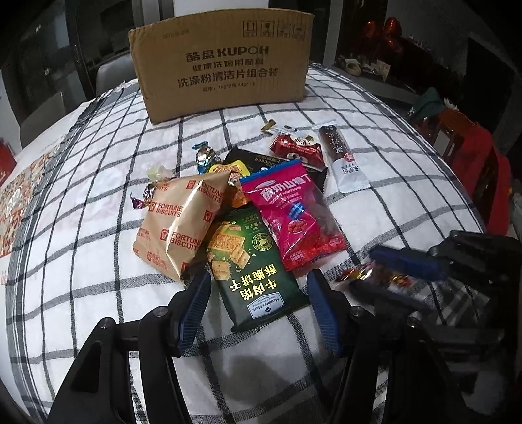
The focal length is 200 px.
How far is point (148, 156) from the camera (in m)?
0.20
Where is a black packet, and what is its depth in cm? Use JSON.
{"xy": [256, 162], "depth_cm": 17.5}
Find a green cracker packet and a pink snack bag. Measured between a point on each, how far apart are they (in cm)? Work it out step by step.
Green cracker packet: at (258, 290), depth: about 11.5 cm
Pink snack bag: at (299, 218), depth: about 13.0 cm
Gap across the image: about 5.1 cm
Depth gap = 13.0 - 11.5 = 1.5 cm
Distance = sqrt(gap across the image^2 + depth gap^2) = sqrt(5.1^2 + 1.5^2) = 5.3 cm
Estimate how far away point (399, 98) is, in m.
1.84
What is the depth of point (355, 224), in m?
0.15
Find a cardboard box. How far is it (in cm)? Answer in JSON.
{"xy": [216, 59], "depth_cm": 18.4}
